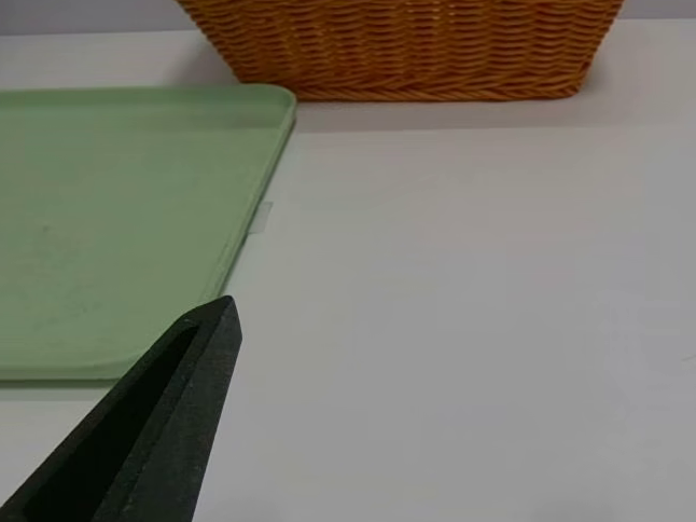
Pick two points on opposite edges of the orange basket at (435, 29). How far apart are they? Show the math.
True span: about 24.1 cm
Edge pixels: (200, 28), (608, 28)
Span in the image = 608 - 200 = 408 px
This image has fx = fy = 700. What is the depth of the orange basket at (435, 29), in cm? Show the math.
Distance = focal length * true span / span in the image = 700 * 24.1 / 408 = 41.3 cm
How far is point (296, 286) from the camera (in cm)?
30.8
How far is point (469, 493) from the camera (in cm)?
22.4
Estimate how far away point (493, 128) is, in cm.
41.9
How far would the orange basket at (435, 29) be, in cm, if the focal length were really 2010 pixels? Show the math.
Distance = focal length * true span / span in the image = 2010 * 24.1 / 408 = 118.7 cm
